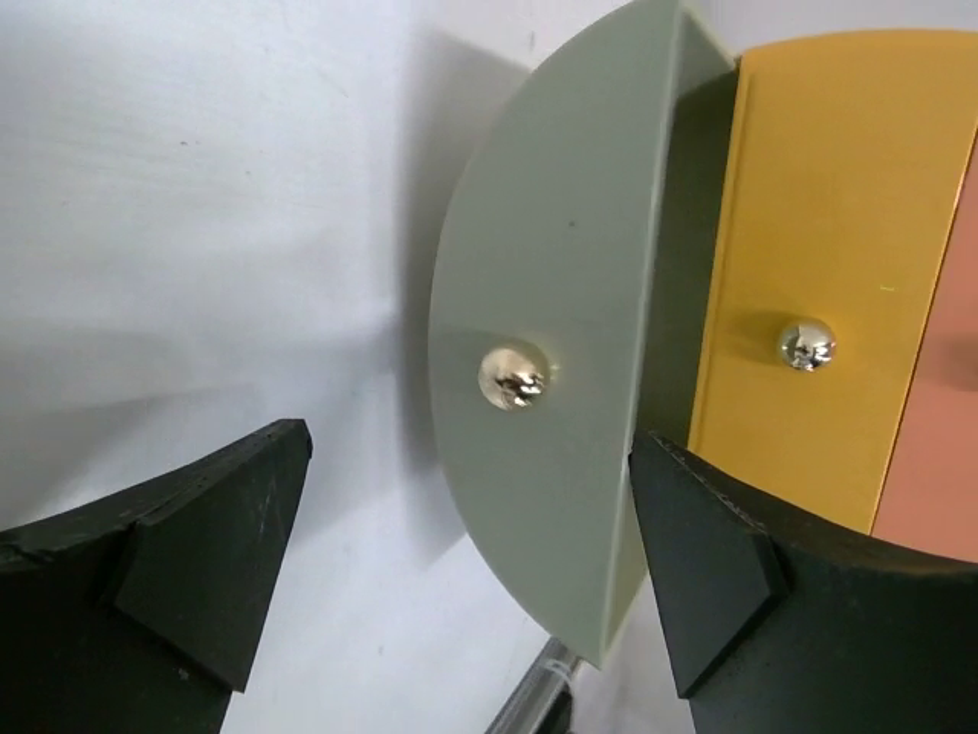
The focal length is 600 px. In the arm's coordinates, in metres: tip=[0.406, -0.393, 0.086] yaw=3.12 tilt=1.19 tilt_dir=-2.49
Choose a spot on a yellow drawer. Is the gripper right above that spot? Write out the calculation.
Yellow drawer: pixel (853, 123)
Spot straight below the gripper: (273, 401)
Error right in the image ≈ 0.152 m
Error up in the image ≈ 0.087 m
Image right, in the arm's axes = (cos(yaw), sin(yaw)) = (cos(3.12), sin(3.12)) = (-1.000, 0.022)
Image up, in the arm's axes = (-sin(yaw), cos(yaw)) = (-0.022, -1.000)
Move = error right × image right + error up × image up = 0.152 × (-1.000, 0.022) + 0.087 × (-0.022, -1.000) = (-0.154, -0.084) m
New position = tip + move = (0.406, -0.393) + (-0.154, -0.084) = (0.252, -0.477) m
Length of the move = √((-0.154)² + (-0.084)²) = 0.175 m
Lined up (within 0.02 m)? 0.175 ≥ 0.02, so no
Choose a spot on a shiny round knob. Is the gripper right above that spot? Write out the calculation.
Shiny round knob: pixel (806, 344)
Spot straight below the gripper: (273, 401)
Error right in the image ≈ 0.142 m
Error up in the image ≈ 0.005 m
Image right, in the arm's axes = (cos(yaw), sin(yaw)) = (cos(3.12), sin(3.12)) = (-1.000, 0.022)
Image up, in the arm's axes = (-sin(yaw), cos(yaw)) = (-0.022, -1.000)
Move = error right × image right + error up × image up = 0.142 × (-1.000, 0.022) + 0.005 × (-0.022, -1.000) = (-0.142, -0.002) m
New position = tip + move = (0.406, -0.393) + (-0.142, -0.002) = (0.264, -0.395) m
Length of the move = √((-0.142)² + (-0.002)²) = 0.142 m
Lined up (within 0.02 m)? 0.142 ≥ 0.02, so no
